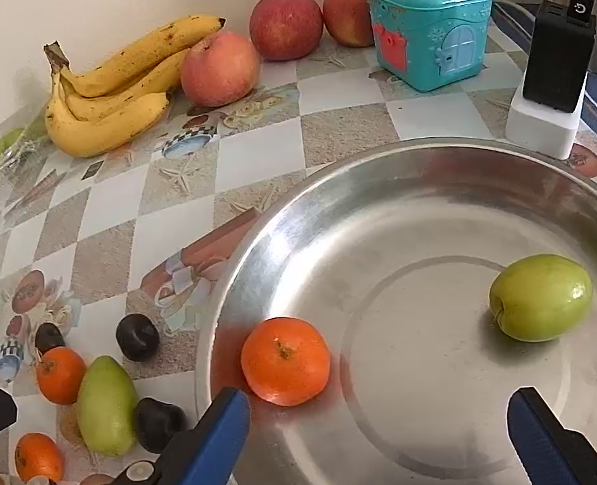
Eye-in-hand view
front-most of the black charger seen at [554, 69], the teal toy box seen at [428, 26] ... The black charger.
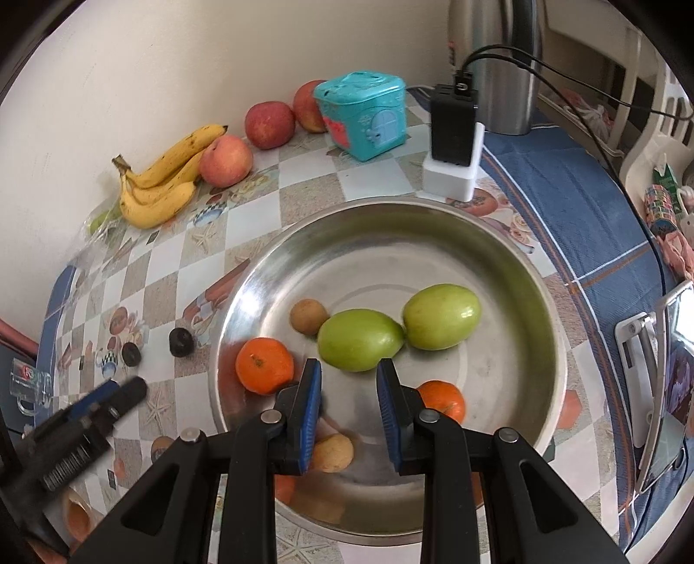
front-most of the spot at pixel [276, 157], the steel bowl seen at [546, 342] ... The steel bowl seen at [546, 342].
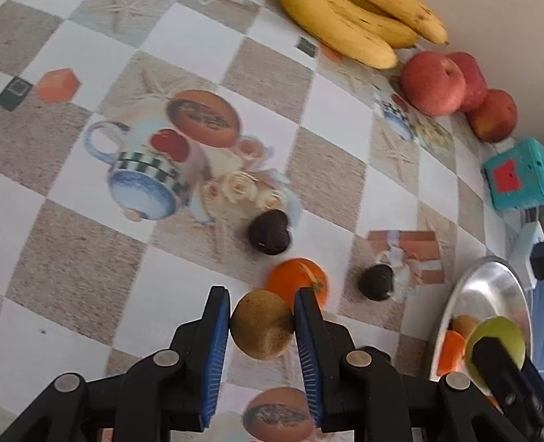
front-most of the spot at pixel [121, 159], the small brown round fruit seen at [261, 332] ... The small brown round fruit seen at [261, 332].
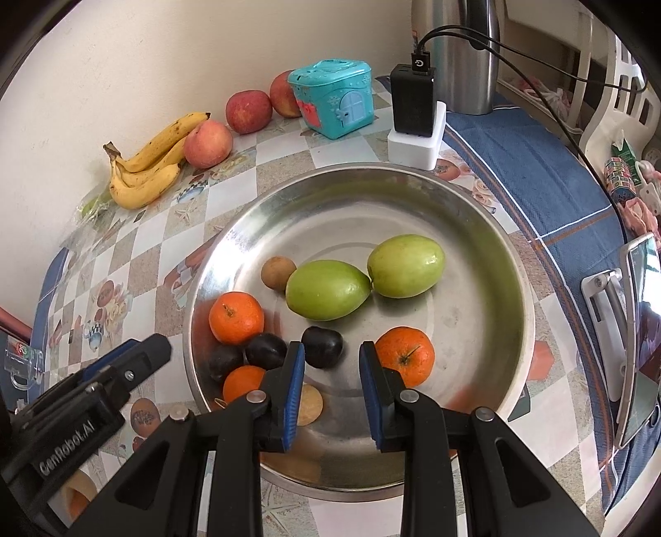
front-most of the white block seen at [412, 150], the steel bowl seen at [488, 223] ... The steel bowl.
